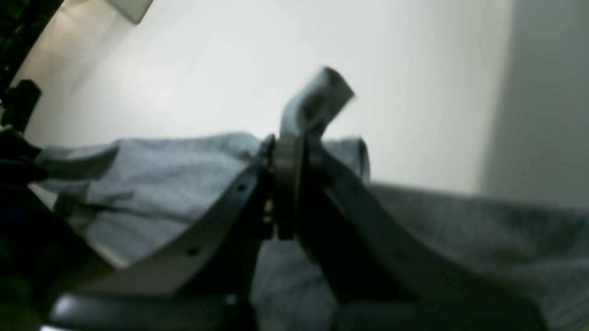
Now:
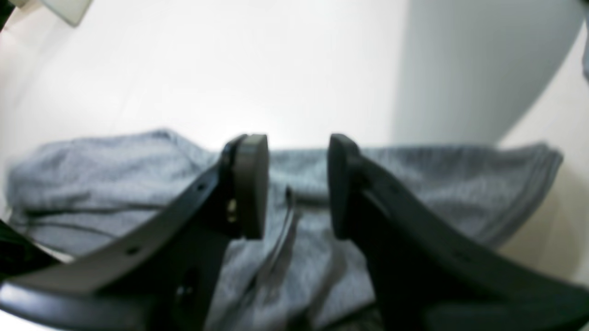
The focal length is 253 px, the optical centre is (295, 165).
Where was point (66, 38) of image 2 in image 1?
[126, 34]
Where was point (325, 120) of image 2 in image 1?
[391, 150]
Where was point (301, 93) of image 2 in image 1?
[362, 114]
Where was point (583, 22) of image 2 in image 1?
out of view
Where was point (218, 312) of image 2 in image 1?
out of view
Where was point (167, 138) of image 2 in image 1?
[210, 147]
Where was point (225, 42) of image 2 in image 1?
[278, 45]
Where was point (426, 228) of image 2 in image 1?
on the gripper
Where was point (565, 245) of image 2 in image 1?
out of view
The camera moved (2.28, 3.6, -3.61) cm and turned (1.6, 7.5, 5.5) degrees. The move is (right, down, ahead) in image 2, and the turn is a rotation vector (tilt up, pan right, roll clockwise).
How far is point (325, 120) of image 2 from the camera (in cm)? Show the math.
Match in image 1: (391, 150)
Lens distortion: small
Without the rotation = (391, 150) rotated by (-1.6, -7.5, -5.5) degrees = (353, 150)
Parallax in y = 150 − 120 = 30 px
Pixels from centre = 150 − 165 = -15 px
Depth = (focal length × move down − pixels from centre × move ahead) ÷ parallax = (253 × 3.6 − (-15) × (-3.61)) ÷ 30 = (910.8 − 54.15) ÷ 30 = 856.65 ÷ 30 = 28.6 cm
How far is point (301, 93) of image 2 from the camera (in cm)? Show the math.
Match in image 1: (362, 114)
Lens distortion: small
Without the rotation = (362, 114) rotated by (-1.6, -7.5, -5.5) degrees = (323, 118)
Parallax in y = 118 − 93 = 25 px
Pixels from centre = 118 − 165 = -47 px
Depth = (focal length × move down − pixels from centre × move ahead) ÷ parallax = (253 × 3.6 − (-47) × (-3.61)) ÷ 25 = (910.8 − 169.67) ÷ 25 = 741.13 ÷ 25 = 29.6 cm
